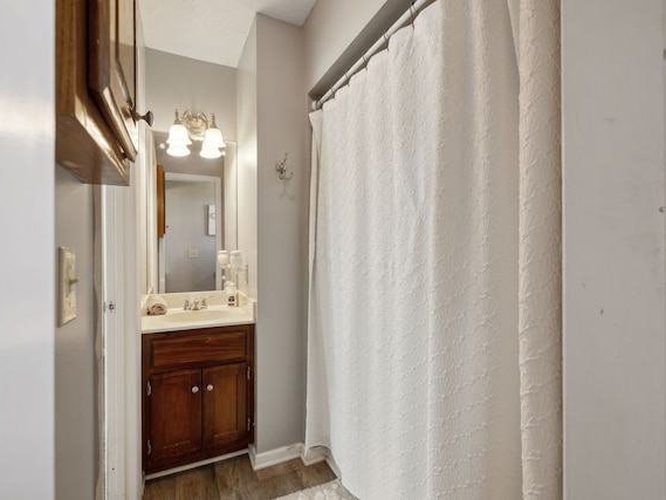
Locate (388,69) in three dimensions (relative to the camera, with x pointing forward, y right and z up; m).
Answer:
(1.24, 0.21, 0.70)

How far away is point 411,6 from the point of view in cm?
111

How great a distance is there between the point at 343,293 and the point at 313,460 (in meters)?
1.12

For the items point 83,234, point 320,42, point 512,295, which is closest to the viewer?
point 83,234

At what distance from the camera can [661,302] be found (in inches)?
16.7

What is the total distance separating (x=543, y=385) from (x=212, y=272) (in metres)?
2.22

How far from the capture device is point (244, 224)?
2.21m

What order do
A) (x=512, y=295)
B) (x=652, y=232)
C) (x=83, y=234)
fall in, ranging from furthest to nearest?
(x=512, y=295)
(x=83, y=234)
(x=652, y=232)

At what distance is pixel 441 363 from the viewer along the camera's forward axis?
37.0 inches

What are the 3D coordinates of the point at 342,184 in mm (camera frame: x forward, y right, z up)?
(1573, 44, 325)

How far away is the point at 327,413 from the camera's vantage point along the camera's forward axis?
179 cm

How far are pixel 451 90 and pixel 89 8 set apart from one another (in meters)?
0.88

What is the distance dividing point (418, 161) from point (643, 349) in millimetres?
795

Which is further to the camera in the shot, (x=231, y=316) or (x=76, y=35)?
(x=231, y=316)

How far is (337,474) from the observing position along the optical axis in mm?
1767

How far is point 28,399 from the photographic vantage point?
0.93 feet

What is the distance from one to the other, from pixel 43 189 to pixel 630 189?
0.72m

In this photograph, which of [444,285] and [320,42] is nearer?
[444,285]

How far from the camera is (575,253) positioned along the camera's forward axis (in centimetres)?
53

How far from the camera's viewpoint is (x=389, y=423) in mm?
1274

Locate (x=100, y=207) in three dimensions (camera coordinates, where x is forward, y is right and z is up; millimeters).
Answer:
(818, -618, 111)

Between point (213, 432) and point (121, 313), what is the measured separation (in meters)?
0.92

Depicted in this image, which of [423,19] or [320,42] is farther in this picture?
[320,42]
